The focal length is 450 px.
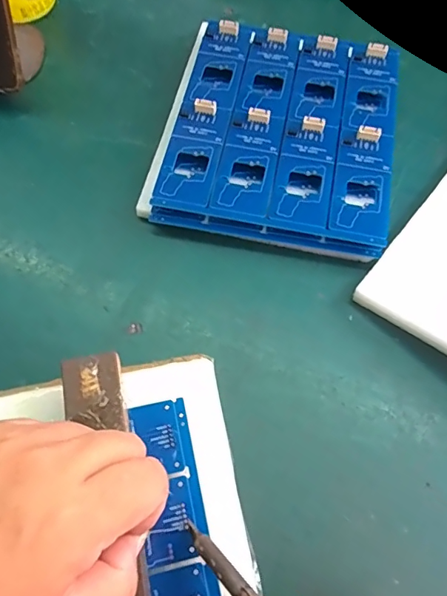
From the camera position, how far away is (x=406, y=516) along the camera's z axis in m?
0.26

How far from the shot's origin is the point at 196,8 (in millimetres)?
425

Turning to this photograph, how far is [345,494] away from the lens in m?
0.26

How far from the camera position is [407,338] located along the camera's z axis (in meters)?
0.30

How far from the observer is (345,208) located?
1.019 feet

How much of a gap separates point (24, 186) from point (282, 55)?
22.8 cm

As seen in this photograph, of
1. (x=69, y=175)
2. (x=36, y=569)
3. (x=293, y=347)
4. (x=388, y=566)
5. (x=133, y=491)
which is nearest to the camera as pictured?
(x=36, y=569)

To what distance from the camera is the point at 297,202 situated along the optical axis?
0.31 meters

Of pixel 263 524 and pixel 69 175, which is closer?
pixel 263 524

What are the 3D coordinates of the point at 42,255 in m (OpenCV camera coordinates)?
(-0.125, -0.030, 0.315)

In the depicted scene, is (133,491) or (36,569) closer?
(36,569)

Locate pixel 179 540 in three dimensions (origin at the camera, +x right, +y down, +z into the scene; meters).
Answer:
(-0.022, 0.123, 0.229)

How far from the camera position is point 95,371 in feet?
0.81

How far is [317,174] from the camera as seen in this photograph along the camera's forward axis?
0.32 m

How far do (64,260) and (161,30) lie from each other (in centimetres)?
24.2

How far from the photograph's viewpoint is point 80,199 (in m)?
0.34

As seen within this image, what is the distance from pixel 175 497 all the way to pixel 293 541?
70 mm

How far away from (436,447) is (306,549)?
9.9 centimetres

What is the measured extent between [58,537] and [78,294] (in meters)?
0.18

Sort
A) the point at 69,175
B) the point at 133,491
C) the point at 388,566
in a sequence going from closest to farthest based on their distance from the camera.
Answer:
1. the point at 133,491
2. the point at 388,566
3. the point at 69,175

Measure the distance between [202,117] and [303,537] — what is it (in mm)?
286

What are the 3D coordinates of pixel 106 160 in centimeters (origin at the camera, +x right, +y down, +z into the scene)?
(-9.1, -10.7, 35.3)

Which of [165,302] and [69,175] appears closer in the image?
[165,302]
